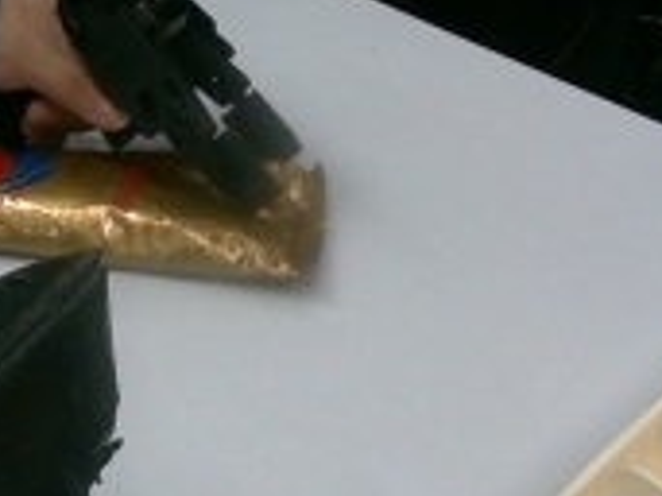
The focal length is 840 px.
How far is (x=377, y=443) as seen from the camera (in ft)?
1.02

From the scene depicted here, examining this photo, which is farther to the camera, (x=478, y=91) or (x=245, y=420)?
(x=478, y=91)

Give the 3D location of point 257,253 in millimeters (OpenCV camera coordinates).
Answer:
(-32, 3, 371)

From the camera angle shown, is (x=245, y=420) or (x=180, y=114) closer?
(x=245, y=420)

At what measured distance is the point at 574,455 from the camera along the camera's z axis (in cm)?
31.3

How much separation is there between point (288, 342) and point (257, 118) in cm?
13.2

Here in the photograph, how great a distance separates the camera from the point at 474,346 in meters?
0.36

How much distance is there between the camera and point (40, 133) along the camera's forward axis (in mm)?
419

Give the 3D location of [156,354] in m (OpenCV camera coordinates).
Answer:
(-0.070, 0.043, 0.341)

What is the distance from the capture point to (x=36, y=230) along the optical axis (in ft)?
1.24

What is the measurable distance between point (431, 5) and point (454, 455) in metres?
1.73

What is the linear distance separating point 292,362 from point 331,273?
0.212ft

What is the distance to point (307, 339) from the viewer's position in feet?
1.17

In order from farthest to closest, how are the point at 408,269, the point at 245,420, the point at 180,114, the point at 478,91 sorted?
the point at 478,91 > the point at 408,269 > the point at 180,114 > the point at 245,420

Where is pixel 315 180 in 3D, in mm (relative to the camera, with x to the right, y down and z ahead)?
(-7, -34, 421)

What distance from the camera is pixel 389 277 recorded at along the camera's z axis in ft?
1.30

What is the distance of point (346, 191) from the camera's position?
45.7cm

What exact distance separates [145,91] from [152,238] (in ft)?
0.21

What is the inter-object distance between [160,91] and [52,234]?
81 millimetres

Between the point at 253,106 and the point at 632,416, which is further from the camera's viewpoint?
the point at 253,106

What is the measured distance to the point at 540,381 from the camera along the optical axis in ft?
1.13

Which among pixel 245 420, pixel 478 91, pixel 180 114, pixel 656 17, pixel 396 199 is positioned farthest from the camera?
pixel 656 17

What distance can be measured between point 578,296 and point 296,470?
0.17m
